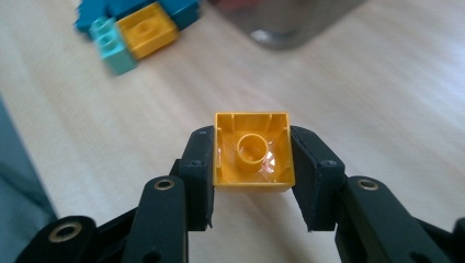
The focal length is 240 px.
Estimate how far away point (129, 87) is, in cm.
16.2
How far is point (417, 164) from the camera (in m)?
0.127
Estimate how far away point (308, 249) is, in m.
0.116
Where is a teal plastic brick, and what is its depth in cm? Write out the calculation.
Pixel: (116, 57)
Endpoints: (97, 19), (124, 72)
Apparent span = √((124 - 97)² + (72 - 19)²) = 59 px
Actual span ≈ 3.8 cm
Depth = focal length × actual span / apparent span = 240 × 3.8 / 59 = 15.5 cm
